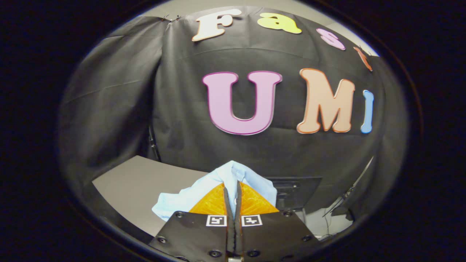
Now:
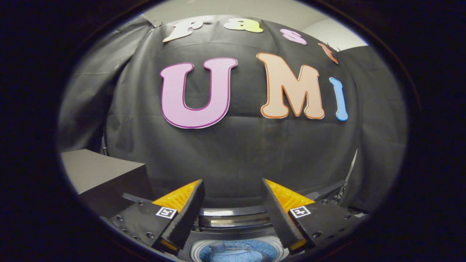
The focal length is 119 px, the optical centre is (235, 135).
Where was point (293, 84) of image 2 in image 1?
[329, 102]
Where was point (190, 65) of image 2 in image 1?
[234, 76]
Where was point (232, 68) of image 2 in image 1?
[276, 84]
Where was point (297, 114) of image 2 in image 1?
[326, 129]
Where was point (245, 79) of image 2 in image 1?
[287, 94]
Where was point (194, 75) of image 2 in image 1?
[239, 86]
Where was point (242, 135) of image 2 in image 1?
[279, 143]
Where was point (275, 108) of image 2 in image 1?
[308, 125]
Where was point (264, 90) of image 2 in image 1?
[303, 104]
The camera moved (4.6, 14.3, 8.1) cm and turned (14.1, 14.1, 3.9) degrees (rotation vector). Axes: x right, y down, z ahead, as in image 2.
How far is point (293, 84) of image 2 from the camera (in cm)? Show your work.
Same point in image 1: (329, 102)
Lens distortion: too large to triangulate
Estimated depth ≈ 37.2 cm
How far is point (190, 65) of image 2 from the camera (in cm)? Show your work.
Same point in image 1: (234, 76)
Lens distortion: too large to triangulate
Estimated depth ≈ 33.7 cm
